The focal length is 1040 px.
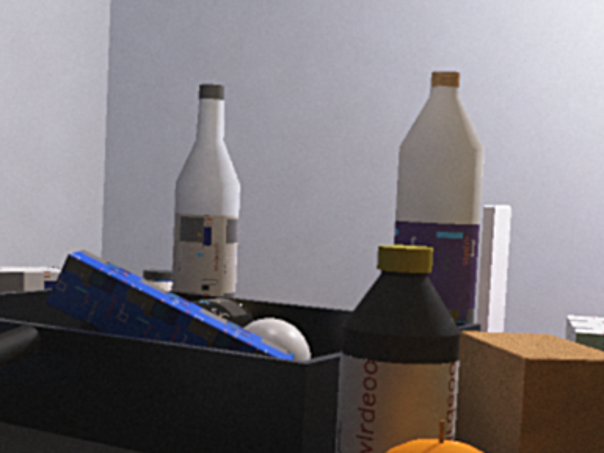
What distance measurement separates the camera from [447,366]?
1.835 feet

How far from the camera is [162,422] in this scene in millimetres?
675

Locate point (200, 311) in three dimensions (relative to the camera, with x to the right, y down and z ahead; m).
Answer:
(-0.078, 0.065, 0.794)

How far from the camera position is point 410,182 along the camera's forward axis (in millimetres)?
1079

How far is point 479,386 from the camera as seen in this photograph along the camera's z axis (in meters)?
0.66

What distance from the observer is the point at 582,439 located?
1.973 ft

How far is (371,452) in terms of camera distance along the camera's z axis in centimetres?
55.4

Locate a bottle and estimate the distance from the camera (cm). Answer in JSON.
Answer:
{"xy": [443, 193], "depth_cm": 106.4}

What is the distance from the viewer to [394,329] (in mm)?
551

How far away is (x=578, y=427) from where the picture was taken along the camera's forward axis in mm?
600

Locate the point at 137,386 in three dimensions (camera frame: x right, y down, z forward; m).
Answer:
(-0.110, 0.107, 0.685)
